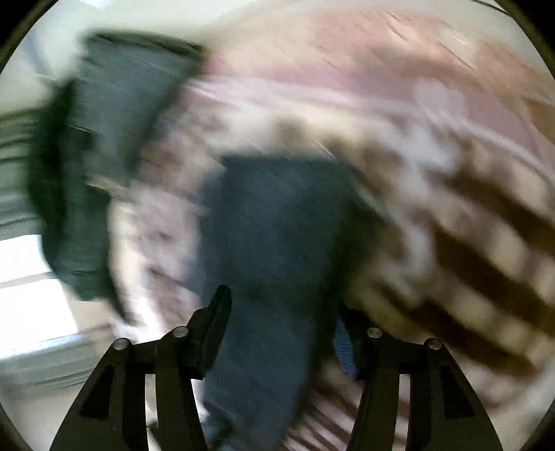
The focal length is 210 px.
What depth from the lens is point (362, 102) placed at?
10.8 cm

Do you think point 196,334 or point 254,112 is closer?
point 196,334

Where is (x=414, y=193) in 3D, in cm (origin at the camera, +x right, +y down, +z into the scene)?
(7.6, -2.2, 9.7)

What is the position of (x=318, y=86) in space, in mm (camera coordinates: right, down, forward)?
(30, -103, 122)

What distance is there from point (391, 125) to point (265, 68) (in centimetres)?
12.1

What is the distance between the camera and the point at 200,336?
77mm

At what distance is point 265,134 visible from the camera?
14.9 centimetres

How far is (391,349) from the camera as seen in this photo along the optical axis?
0.063 m

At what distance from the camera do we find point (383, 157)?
0.105 meters

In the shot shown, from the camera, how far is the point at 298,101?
0.132 meters

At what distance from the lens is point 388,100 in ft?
0.323

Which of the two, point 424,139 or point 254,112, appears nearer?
point 424,139

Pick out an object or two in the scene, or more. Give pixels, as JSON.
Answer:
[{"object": "dark green garment", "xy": [87, 173]}, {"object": "pale floor", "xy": [31, 295]}, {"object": "jeans", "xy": [278, 226]}]

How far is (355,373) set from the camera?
2.43 inches

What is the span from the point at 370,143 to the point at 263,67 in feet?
0.397

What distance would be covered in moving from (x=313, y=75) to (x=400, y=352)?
0.571ft

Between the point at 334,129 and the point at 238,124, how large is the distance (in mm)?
86
